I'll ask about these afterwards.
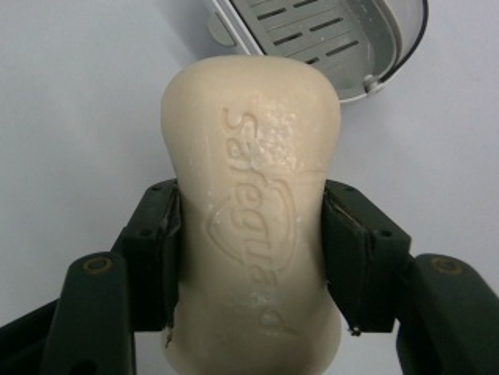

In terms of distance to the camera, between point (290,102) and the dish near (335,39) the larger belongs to the dish near (335,39).
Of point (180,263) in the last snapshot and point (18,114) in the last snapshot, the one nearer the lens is point (180,263) in the last snapshot.
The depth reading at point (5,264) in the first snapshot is 0.18 meters.
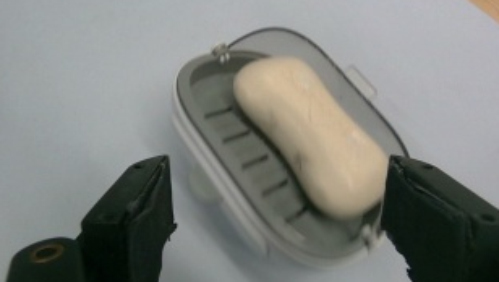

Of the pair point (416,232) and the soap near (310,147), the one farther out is the soap near (310,147).
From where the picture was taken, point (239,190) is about 0.17 meters away.
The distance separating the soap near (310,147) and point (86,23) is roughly 0.19 meters.
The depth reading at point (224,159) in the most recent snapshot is 0.17 meters.
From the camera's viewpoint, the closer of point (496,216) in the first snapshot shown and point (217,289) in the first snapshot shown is point (217,289) in the first snapshot shown.
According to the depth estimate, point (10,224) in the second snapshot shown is 0.20 meters from the camera.
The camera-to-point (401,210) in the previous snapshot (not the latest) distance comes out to 0.21 meters.
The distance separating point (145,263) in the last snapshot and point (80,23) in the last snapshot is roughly 0.24 meters.
